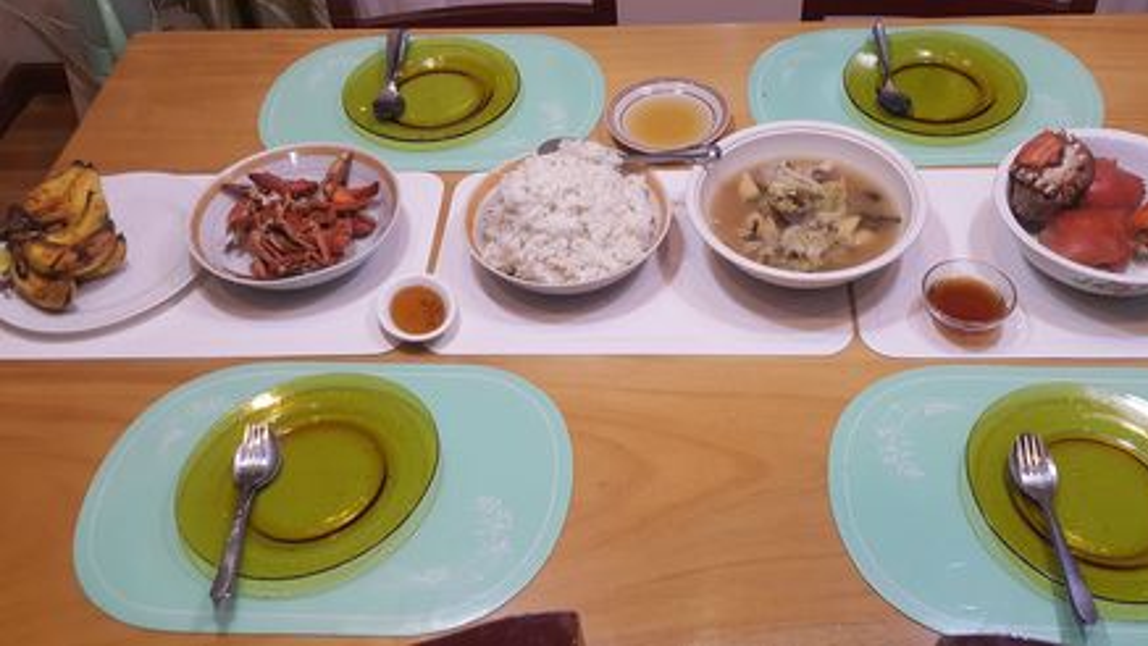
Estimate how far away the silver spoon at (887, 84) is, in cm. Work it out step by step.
Opposite edges: (872, 25), (905, 117)
Physical size parallel to the image plane: about 14.6 cm
Size in the image = sqrt((905 - 872)^2 + (117 - 25)^2) = 98 px
Focal length: about 990 px
Depth = focal length * physical size / size in the image = 990 * 14.6 / 98 = 147.5 cm
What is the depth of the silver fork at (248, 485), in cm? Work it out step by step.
Opposite edges: (258, 422), (227, 609)
Physical size parallel to the image plane: about 19.5 cm
Size in the image = sqrt((258 - 227)^2 + (609 - 422)^2) = 190 px
Depth = focal length * physical size / size in the image = 990 * 19.5 / 190 = 101.6 cm
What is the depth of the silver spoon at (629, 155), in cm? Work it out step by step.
Opposite edges: (537, 148), (721, 155)
Physical size parallel to the image plane: about 24.6 cm
Size in the image = sqrt((721 - 537)^2 + (155 - 148)^2) = 184 px
Depth = focal length * physical size / size in the image = 990 * 24.6 / 184 = 132.4 cm
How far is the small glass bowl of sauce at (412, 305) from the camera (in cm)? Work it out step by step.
Opposite edges: (377, 312), (457, 312)
Physical size parallel to the image plane: about 9.8 cm
Size in the image = 457 - 377 = 80 px
Depth = focal length * physical size / size in the image = 990 * 9.8 / 80 = 121.3 cm
